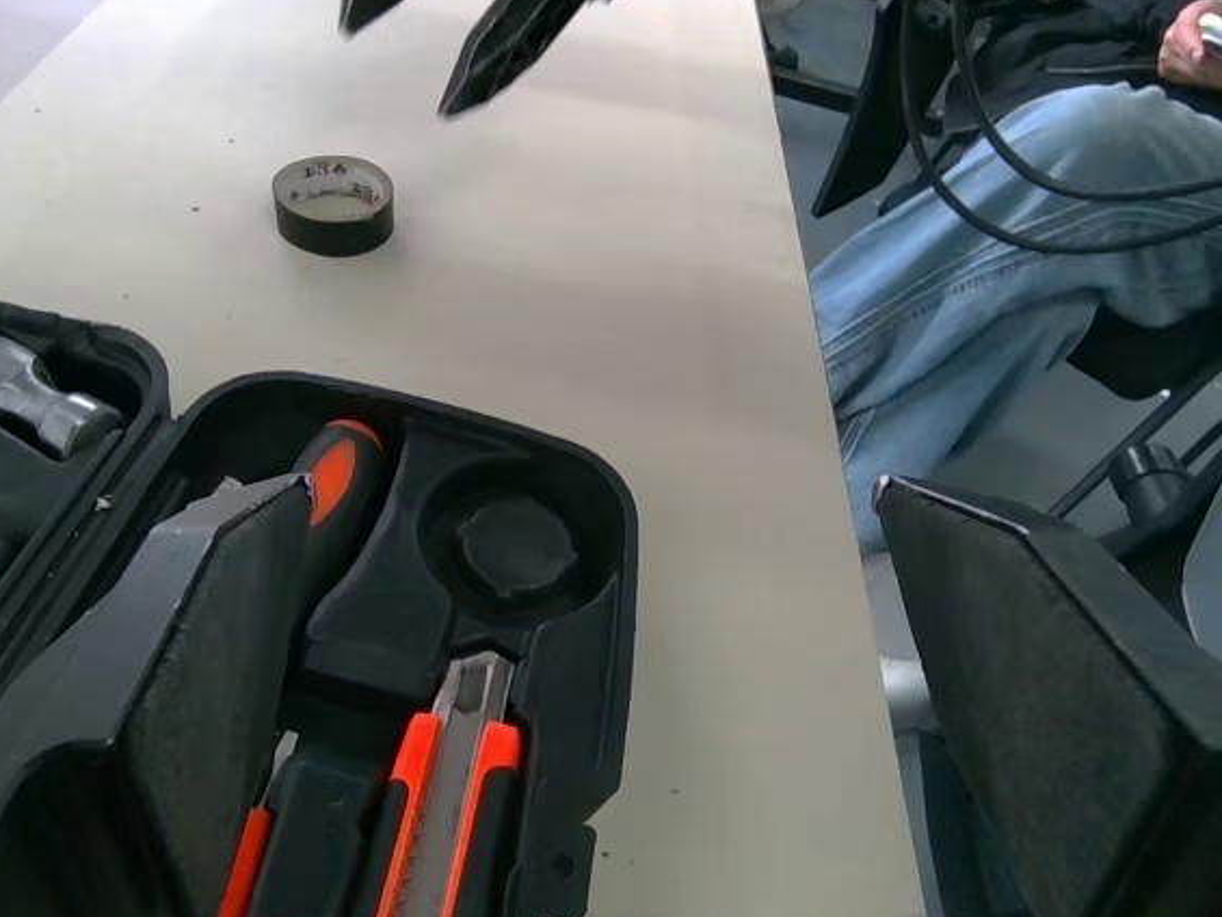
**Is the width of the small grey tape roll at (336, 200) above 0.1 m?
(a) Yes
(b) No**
b

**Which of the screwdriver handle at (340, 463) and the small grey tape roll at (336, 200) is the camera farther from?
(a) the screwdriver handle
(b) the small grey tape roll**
b

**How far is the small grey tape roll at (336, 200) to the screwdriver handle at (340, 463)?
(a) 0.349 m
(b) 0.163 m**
b

